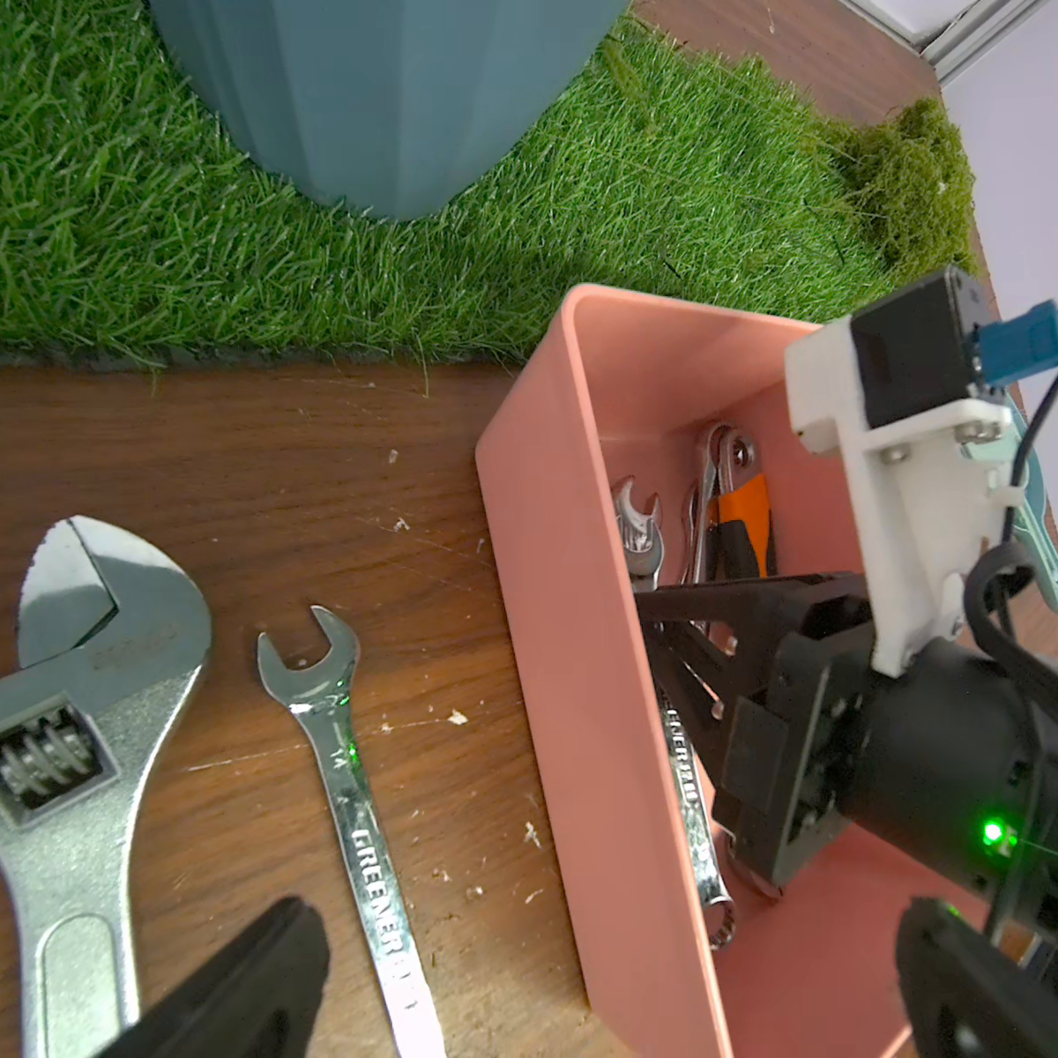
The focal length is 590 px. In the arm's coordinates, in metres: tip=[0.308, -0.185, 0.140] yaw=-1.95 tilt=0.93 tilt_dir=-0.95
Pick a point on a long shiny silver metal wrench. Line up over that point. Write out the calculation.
Long shiny silver metal wrench: pixel (310, 689)
Where the gripper would land: (380, 817)
Gap right in the picture ≈ -0.026 m
Gap up in the picture ≈ 0.037 m
Picture right, in the arm's axes = (cos(yaw), sin(yaw)) = (cos(-1.95), sin(-1.95)) = (-0.370, -0.929)
Picture up, in the arm's axes = (-sin(yaw), cos(yaw)) = (0.929, -0.370)
Move = gap right * picture right + gap up * picture up = -0.026 * (-0.370, -0.929) + 0.037 * (0.929, -0.370) = (0.044, 0.010) m
Goal = tip + move = (0.308, -0.185) + (0.044, 0.010) = (0.352, -0.175) m
Length of the move = sqrt(0.044^2 + 0.010^2) = 0.045 m
Lined up before moving (within 0.02 m)? 0.045 >= 0.02, so no
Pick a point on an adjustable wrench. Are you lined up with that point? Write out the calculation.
Adjustable wrench: pixel (33, 751)
Where the gripper would land: (380, 817)
Gap right in the picture ≈ -0.087 m
Gap up in the picture ≈ 0.020 m
Picture right, in the arm's axes = (cos(yaw), sin(yaw)) = (cos(-1.95), sin(-1.95)) = (-0.370, -0.929)
Picture up, in the arm's axes = (-sin(yaw), cos(yaw)) = (0.929, -0.370)
Move = gap right * picture right + gap up * picture up = -0.087 * (-0.370, -0.929) + 0.020 * (0.929, -0.370) = (0.051, 0.073) m
Goal = tip + move = (0.308, -0.185) + (0.051, 0.073) = (0.359, -0.112) m
Length of the move = sqrt(0.051^2 + 0.073^2) = 0.089 m
Lined up (within 0.02 m)? 0.089 >= 0.02, so no
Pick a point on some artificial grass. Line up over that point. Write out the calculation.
Artificial grass: pixel (16, 192)
Where the gripper would land: (380, 817)
Gap right in the picture ≈ -0.114 m
Gap up in the picture ≈ 0.153 m
Picture right, in the arm's axes = (cos(yaw), sin(yaw)) = (cos(-1.95), sin(-1.95)) = (-0.370, -0.929)
Picture up, in the arm's axes = (-sin(yaw), cos(yaw)) = (0.929, -0.370)
Move = gap right * picture right + gap up * picture up = -0.114 * (-0.370, -0.929) + 0.153 * (0.929, -0.370) = (0.184, 0.049) m
Goal = tip + move = (0.308, -0.185) + (0.184, 0.049) = (0.492, -0.136) m
Length of the move = sqrt(0.184^2 + 0.049^2) = 0.190 m
Lined up before moving (within 0.02 m)? 0.190 >= 0.02, so no
